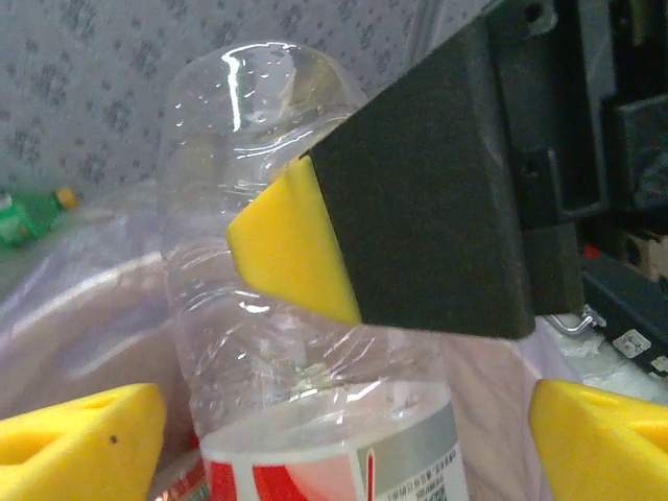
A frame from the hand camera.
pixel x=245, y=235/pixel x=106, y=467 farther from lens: pixel x=245, y=235
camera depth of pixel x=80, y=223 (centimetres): 56
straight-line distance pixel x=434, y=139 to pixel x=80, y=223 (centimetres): 62
